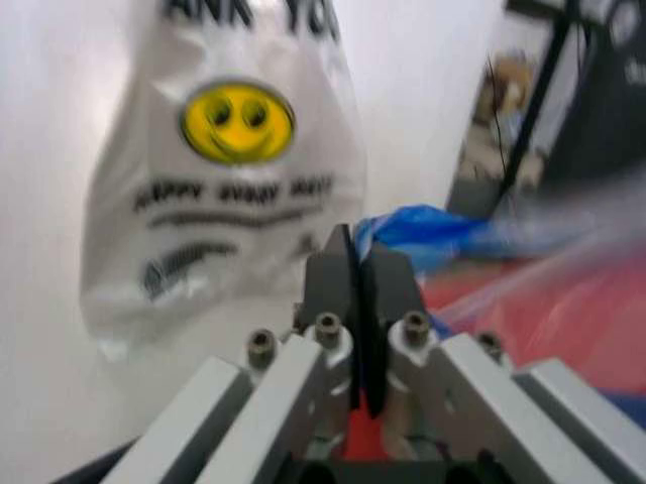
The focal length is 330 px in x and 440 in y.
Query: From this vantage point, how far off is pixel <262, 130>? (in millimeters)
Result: about 338mm
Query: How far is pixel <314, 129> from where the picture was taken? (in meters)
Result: about 0.357m
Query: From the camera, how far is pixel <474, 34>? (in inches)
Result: about 22.1in
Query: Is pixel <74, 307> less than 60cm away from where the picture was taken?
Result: yes
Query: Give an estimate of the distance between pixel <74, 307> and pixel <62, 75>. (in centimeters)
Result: about 16.2cm
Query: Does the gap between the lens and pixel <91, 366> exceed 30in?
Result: no
